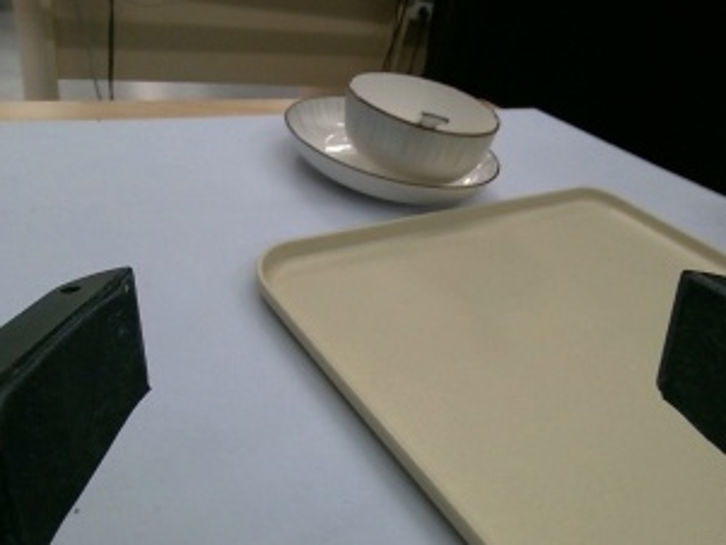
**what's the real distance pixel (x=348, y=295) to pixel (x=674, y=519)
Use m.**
0.175m

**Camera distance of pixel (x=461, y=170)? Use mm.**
374mm

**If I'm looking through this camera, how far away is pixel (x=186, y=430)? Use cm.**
19.9cm

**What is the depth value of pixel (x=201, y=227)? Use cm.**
31.7cm

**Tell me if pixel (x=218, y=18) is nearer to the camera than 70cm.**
no

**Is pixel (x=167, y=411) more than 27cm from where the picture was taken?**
no

